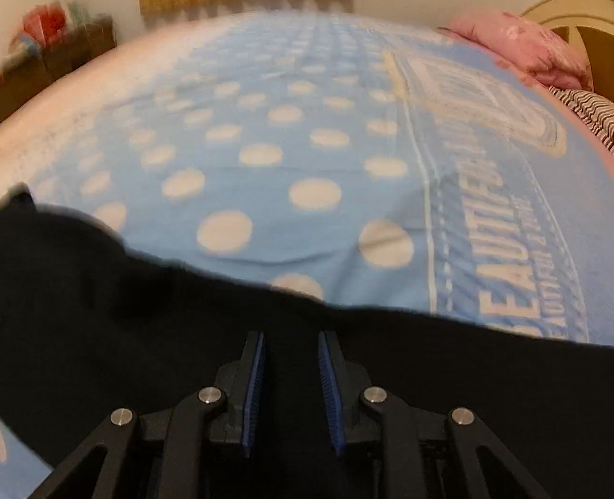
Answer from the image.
Operator: What's the range from the camera to the spot at pixel <147, 48>?
(A) 84.8 inches
(B) 26.4 inches
(C) 47.3 inches
Robot: B
Operator: At what distance from the camera does the spot at pixel <344, 298> appear?
(A) 15.4 inches
(B) 9.1 inches
(C) 26.2 inches
(D) 5.3 inches
Robot: D
Operator: In this image, which is closer: the spot at pixel <401, 221> or the spot at pixel <270, 96>?
(A) the spot at pixel <270, 96>
(B) the spot at pixel <401, 221>
Robot: B
